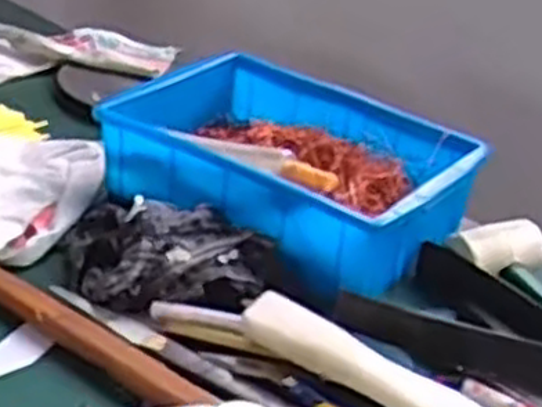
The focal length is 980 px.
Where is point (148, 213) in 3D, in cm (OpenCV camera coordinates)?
(-9.2, 0.8, 74.1)

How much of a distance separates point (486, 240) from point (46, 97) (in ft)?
1.670

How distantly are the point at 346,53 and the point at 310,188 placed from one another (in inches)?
33.56

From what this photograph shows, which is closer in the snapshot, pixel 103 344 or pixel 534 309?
pixel 103 344

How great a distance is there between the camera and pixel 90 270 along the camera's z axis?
0.735 m

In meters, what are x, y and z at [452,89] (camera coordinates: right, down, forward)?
(0.272, -0.171, 1.451)

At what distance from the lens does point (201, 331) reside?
69.2 cm

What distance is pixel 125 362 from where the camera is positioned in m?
0.657

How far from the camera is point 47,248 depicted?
2.566ft

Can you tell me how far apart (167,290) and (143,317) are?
0.090ft

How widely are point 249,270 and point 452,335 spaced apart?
159 mm

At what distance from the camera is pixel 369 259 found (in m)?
0.744

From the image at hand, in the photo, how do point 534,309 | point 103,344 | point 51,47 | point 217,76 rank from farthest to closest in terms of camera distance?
point 51,47 > point 217,76 > point 534,309 > point 103,344

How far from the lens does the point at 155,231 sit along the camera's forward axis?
2.414ft

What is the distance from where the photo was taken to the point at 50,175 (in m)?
0.874

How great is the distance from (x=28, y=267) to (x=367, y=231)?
0.268m

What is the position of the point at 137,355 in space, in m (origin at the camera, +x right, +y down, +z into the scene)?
(-0.089, 0.101, 0.661)

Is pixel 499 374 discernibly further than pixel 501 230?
No

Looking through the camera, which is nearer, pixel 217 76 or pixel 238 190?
pixel 238 190

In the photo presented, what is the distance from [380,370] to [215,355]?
117 millimetres

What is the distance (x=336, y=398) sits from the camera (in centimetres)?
65.1

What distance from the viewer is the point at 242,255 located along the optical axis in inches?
29.85

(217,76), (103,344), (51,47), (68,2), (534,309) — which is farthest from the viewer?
(68,2)
